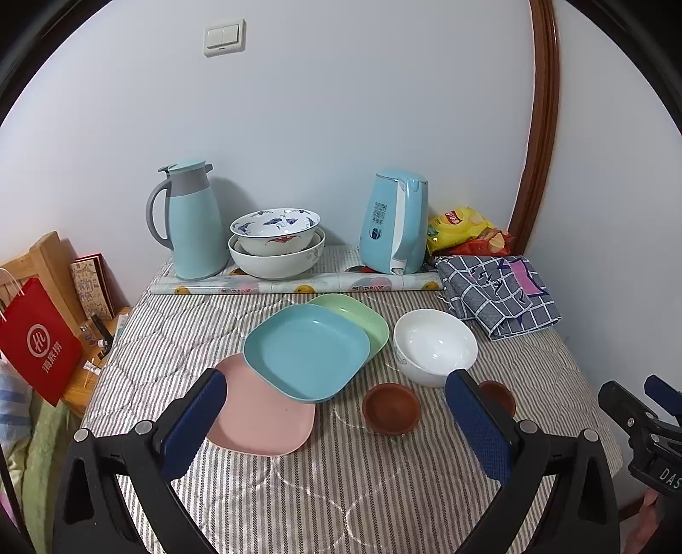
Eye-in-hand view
distance camera to the rolled mat at column 293, row 286	48 cm
measured depth of the blue plate at column 304, row 350	34 cm
camera depth of the blue thermos jug at column 192, row 222	44 cm
Euclidean the blue kettle at column 394, row 228–the spot at column 267, row 139	34 cm
viewer distance to the folded checked cloth at column 498, row 295	46 cm
distance from camera to the pink plate at column 259, row 419	29 cm
depth reading for the white bowl at column 433, row 344	38 cm
the spot at column 316, row 221 depth (from camera)	52 cm
